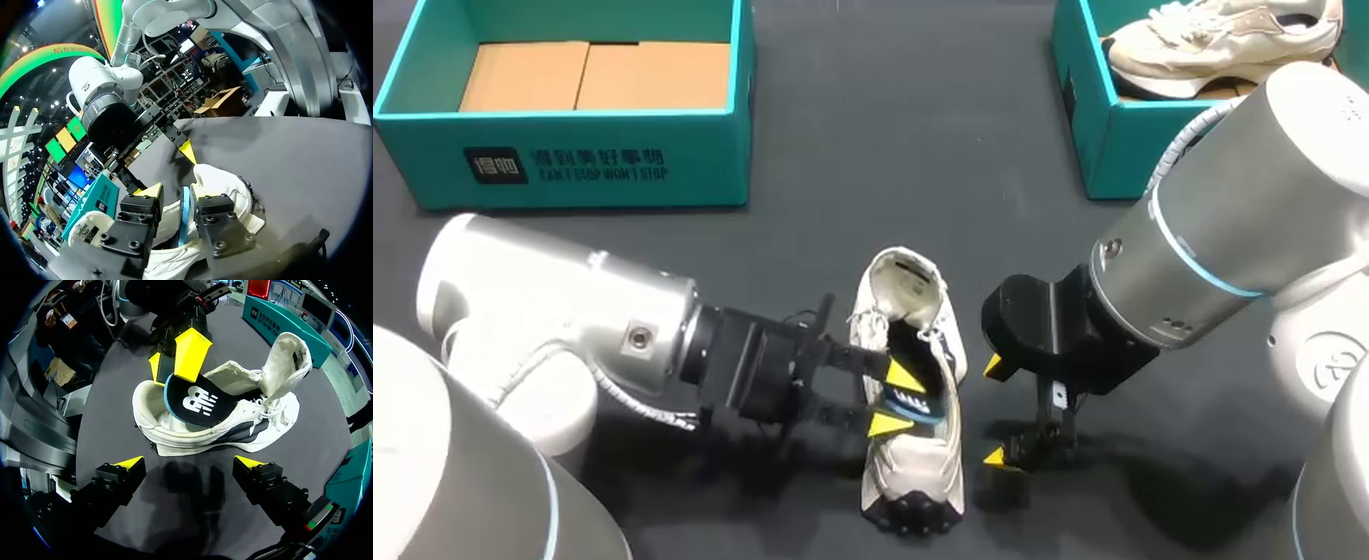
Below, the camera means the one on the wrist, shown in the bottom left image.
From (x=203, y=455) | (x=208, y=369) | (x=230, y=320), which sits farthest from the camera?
(x=230, y=320)

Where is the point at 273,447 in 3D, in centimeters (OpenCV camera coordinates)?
(16.2, 6.3, 18.9)

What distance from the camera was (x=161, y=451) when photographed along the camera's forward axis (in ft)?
0.606

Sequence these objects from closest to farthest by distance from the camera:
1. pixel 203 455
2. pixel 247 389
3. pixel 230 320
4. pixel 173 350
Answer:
1. pixel 173 350
2. pixel 247 389
3. pixel 203 455
4. pixel 230 320

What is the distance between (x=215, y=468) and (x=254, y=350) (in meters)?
0.357

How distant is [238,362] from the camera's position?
28.7cm

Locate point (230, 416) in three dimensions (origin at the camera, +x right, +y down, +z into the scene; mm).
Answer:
(38, 2, 112)

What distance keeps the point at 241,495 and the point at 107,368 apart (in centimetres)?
46.5

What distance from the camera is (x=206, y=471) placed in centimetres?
18.2

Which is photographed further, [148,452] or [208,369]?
[208,369]

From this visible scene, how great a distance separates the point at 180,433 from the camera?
129 mm

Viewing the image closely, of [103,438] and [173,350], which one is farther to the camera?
[103,438]

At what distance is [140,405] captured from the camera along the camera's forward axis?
110 millimetres

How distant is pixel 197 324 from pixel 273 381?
107 mm

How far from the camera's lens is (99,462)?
7.49 inches

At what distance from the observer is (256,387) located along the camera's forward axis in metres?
0.149

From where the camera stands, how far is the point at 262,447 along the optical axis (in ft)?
0.599

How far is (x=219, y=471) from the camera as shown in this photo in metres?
0.181

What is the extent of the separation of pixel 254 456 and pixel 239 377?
0.456 ft

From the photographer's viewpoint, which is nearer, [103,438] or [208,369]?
[103,438]

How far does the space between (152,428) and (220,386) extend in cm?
10.2

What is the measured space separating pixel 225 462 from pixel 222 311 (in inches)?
28.26

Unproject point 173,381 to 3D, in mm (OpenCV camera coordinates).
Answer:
(-15, -32, 117)
